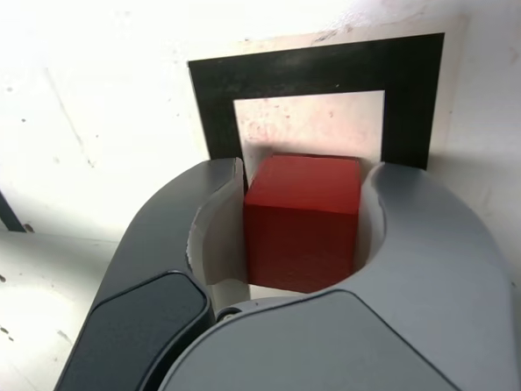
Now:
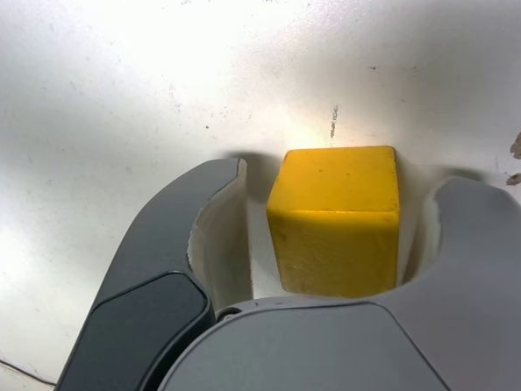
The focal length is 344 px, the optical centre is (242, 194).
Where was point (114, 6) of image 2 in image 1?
hidden
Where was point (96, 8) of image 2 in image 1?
hidden
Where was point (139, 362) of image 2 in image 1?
on the gripper
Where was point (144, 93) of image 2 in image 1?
hidden
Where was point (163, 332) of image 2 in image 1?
on the gripper
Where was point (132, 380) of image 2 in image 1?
on the gripper
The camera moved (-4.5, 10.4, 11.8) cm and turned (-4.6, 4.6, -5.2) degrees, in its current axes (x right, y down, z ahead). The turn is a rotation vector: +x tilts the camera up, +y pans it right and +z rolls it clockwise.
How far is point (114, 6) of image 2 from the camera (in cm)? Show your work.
In image 1: hidden, so can't triangulate
Estimated depth ≈ 12.6 cm
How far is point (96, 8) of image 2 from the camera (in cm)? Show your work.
In image 1: hidden, so can't triangulate
Estimated depth ≈ 12.8 cm
